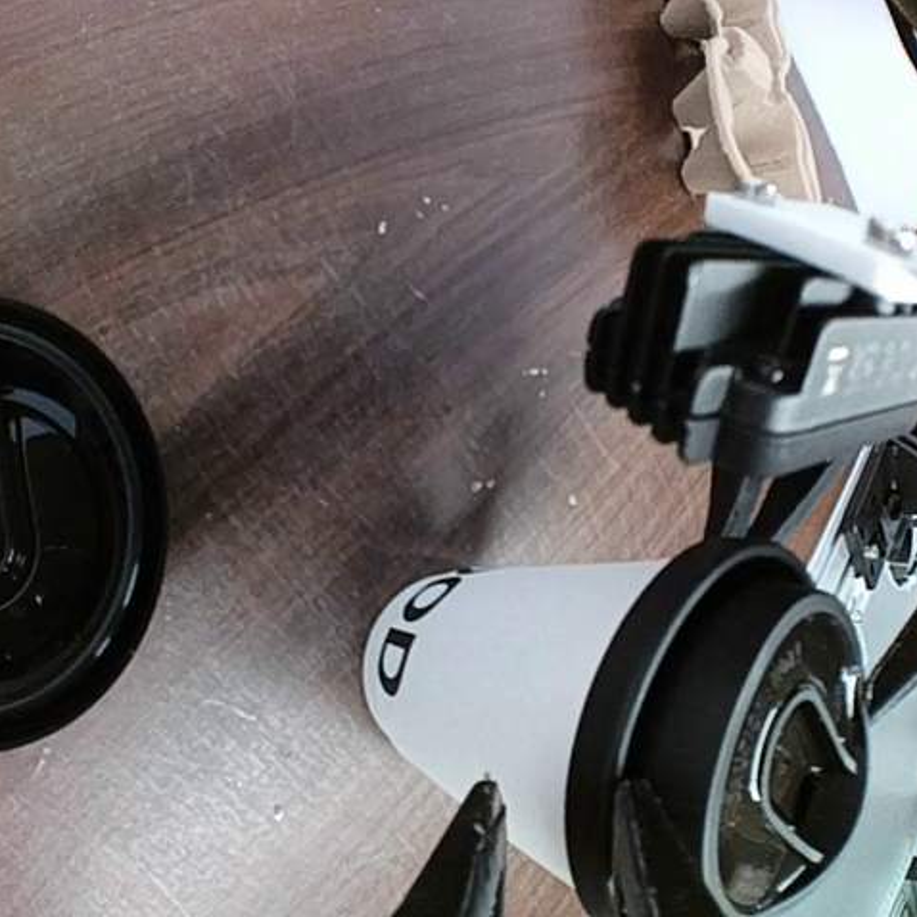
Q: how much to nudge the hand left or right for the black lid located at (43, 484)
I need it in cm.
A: Just about 11.3 cm to the left.
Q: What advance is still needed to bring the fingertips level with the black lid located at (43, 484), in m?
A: About 0.037 m along the axis.
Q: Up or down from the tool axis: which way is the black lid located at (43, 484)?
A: Move up.
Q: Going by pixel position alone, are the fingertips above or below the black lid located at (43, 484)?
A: In the frame, the fingertips are below the black lid located at (43, 484).
